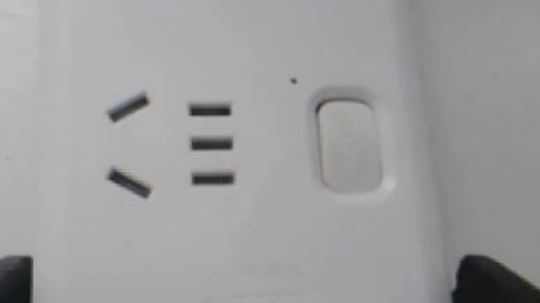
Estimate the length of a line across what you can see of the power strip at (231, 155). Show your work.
Actual size ~ 7.0 cm
Opposite edges: (41, 155), (427, 155)
Size in pixels = 427 - 41 = 386 px
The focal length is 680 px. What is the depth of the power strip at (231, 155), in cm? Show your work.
Depth = focal length * actual size / size in pixels = 680 * 7.0 / 386 = 12.3 cm
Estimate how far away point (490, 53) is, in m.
0.166
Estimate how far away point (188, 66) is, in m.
0.125
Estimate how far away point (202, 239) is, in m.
0.115
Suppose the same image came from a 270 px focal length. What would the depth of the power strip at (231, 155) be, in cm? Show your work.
Depth = focal length * actual size / size in pixels = 270 * 7.0 / 386 = 4.9 cm
